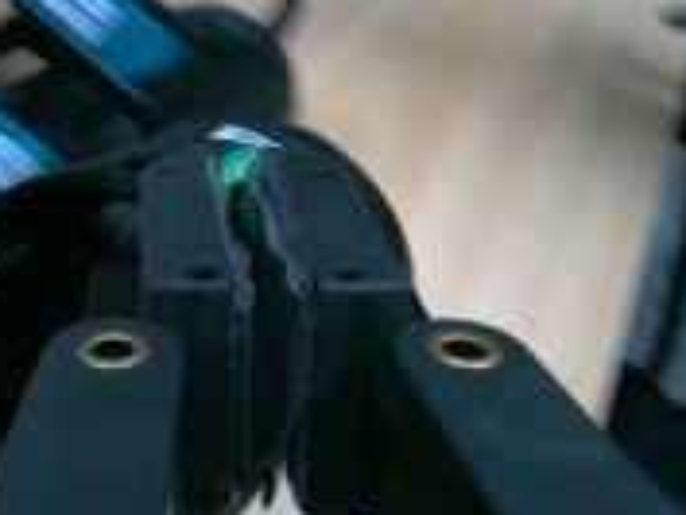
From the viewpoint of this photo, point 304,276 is 0.091 metres away.
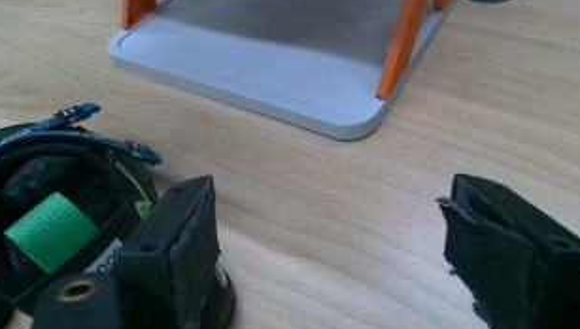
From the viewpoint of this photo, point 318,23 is 0.325 metres away.
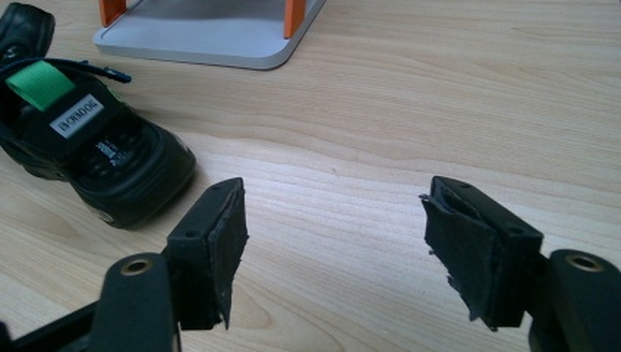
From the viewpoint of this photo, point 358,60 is 0.282 metres away.
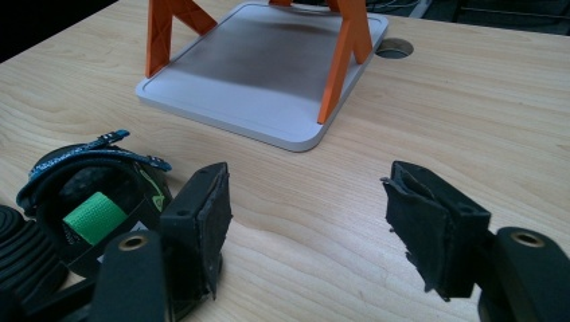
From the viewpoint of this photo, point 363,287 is 0.192 metres away.
